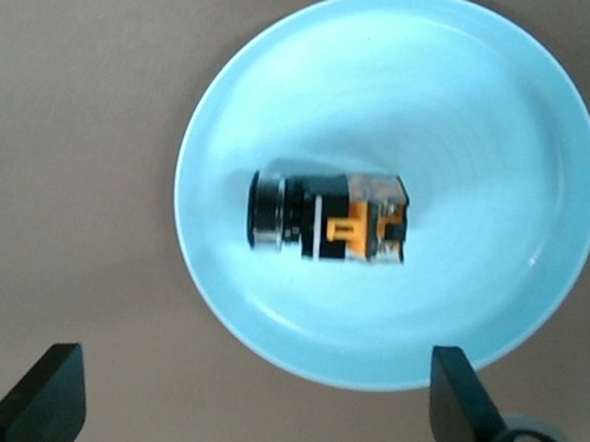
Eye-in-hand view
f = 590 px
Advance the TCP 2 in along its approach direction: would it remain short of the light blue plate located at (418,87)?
Yes
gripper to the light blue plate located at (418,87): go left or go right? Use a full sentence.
The light blue plate located at (418,87) is positioned to the gripper's right.
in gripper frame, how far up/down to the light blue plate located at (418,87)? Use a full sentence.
For the arm to point straight at the light blue plate located at (418,87), its up/down shift in gripper coordinates is 3.3 in up.
